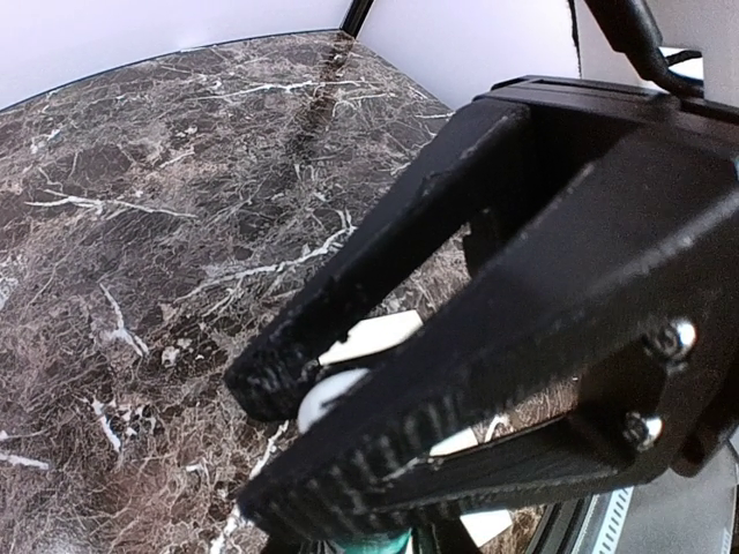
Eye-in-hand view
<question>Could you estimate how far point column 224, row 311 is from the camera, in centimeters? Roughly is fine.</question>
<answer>30cm</answer>
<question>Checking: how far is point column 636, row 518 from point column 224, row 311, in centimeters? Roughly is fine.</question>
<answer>51cm</answer>
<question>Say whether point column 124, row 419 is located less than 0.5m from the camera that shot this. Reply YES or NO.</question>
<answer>YES</answer>
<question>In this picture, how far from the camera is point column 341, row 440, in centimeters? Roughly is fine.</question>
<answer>5cm</answer>
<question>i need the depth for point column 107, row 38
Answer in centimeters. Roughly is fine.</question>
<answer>38cm</answer>
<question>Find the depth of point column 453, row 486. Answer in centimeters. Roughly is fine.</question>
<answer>6cm</answer>
